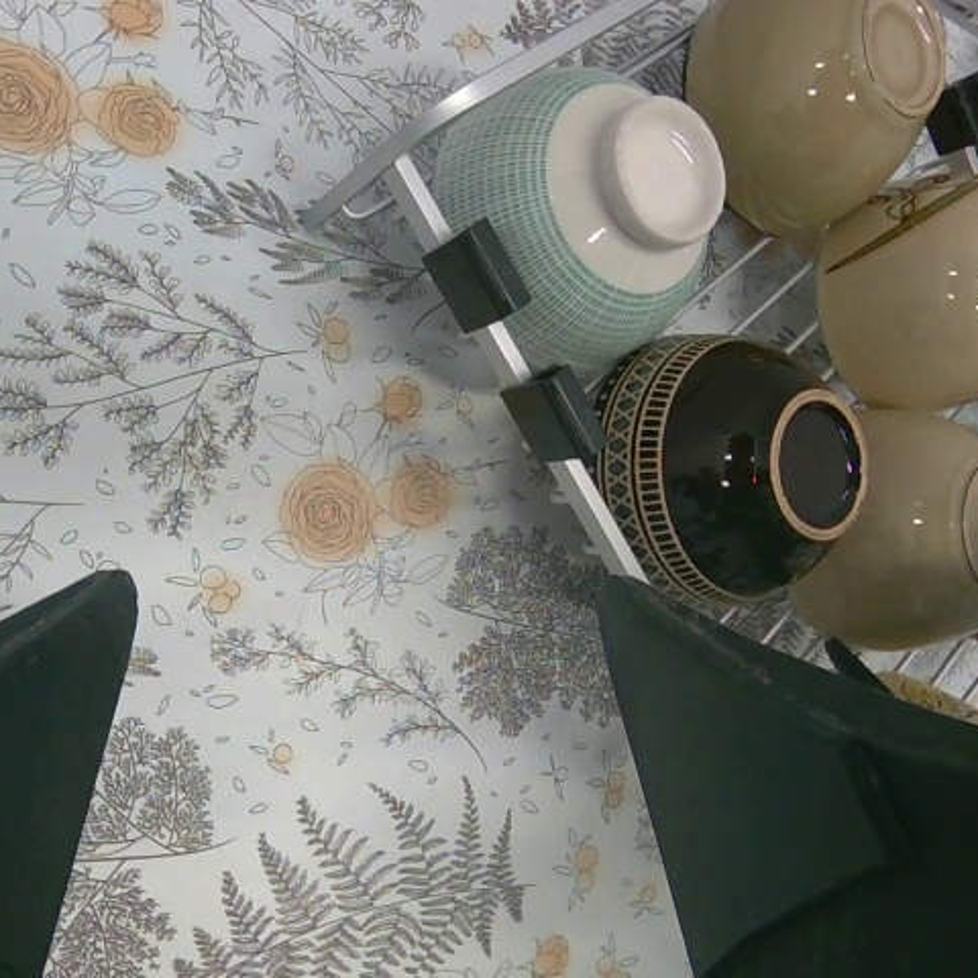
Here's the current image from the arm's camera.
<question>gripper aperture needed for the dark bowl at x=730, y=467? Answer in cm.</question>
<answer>9 centimetres</answer>
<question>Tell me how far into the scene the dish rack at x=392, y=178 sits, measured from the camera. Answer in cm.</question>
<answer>26 centimetres</answer>
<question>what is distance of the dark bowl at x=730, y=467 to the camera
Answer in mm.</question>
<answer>270 millimetres</answer>
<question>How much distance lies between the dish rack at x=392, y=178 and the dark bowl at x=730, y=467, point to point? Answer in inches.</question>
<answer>6 inches</answer>
